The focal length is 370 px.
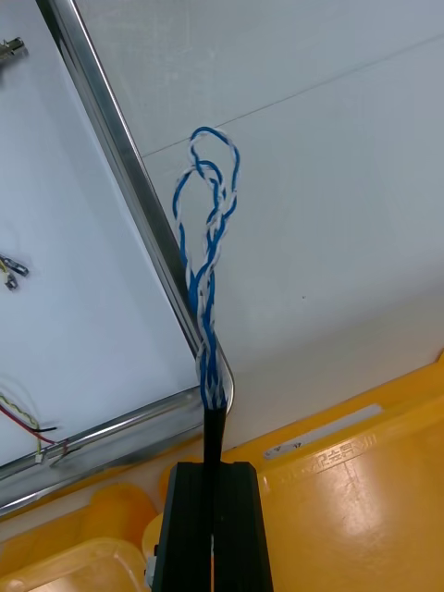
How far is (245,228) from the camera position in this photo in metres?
0.273

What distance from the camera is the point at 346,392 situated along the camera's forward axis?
11.72 inches

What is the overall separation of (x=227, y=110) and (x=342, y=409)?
0.242 meters

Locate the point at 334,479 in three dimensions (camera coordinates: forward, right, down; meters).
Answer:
(0.305, 0.101, 0.155)

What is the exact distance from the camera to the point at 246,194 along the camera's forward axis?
0.270 meters

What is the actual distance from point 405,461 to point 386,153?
0.832ft

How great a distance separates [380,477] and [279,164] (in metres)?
0.272

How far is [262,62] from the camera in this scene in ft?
0.844

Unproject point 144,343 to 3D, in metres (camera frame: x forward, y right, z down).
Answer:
(0.278, -0.053, 0.036)

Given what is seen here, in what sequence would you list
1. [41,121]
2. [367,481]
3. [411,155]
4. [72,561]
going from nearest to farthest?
[72,561] < [41,121] < [411,155] < [367,481]

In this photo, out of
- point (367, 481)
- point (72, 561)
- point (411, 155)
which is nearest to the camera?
point (72, 561)

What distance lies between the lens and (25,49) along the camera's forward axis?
24.1 centimetres

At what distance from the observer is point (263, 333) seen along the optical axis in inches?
11.26

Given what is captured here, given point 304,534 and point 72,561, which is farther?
point 304,534

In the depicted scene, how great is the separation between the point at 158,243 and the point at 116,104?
90 mm

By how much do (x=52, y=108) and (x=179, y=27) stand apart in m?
0.105

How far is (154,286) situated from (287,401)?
0.462 ft

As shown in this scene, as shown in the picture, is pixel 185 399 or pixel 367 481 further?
pixel 367 481

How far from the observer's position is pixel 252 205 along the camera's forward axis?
27.1 centimetres

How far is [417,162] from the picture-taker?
0.276 metres

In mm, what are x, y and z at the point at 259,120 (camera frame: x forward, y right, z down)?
(263, 33, -127)

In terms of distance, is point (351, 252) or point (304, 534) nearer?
point (351, 252)

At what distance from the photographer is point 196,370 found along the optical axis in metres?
0.279
